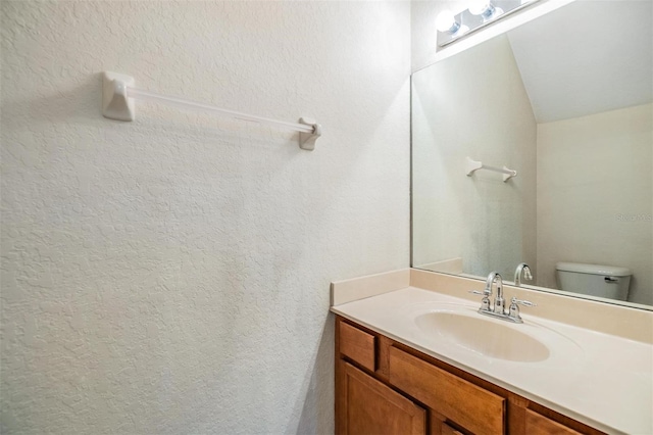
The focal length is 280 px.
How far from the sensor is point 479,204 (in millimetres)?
1372

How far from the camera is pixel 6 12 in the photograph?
24.9 inches

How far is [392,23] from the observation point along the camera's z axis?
1392 mm

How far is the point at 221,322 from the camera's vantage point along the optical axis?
914mm

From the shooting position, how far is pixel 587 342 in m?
0.86

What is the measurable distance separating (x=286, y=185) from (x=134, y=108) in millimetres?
495

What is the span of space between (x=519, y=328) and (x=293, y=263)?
0.82m

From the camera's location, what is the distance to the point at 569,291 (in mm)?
1014

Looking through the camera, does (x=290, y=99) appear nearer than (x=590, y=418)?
No

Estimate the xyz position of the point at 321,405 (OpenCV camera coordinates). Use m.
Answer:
(-0.02, 0.76, 1.14)

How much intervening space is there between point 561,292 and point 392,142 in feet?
2.98

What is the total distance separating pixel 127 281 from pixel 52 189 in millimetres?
281

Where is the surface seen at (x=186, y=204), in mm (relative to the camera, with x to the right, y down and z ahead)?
(-421, -38, 848)

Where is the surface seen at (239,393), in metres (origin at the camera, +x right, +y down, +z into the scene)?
(-0.29, 0.59, 0.94)

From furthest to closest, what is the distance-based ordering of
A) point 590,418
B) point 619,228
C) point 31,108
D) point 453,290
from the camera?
1. point 453,290
2. point 619,228
3. point 31,108
4. point 590,418

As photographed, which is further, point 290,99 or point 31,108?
point 290,99

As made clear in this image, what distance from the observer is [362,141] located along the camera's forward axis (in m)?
1.27

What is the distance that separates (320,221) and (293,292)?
294 mm

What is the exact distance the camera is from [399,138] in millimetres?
1436

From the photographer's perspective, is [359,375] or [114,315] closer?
[114,315]

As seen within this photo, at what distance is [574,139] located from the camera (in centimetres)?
107

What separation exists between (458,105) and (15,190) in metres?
1.65

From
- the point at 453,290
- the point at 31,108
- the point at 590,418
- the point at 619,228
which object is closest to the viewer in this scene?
the point at 590,418
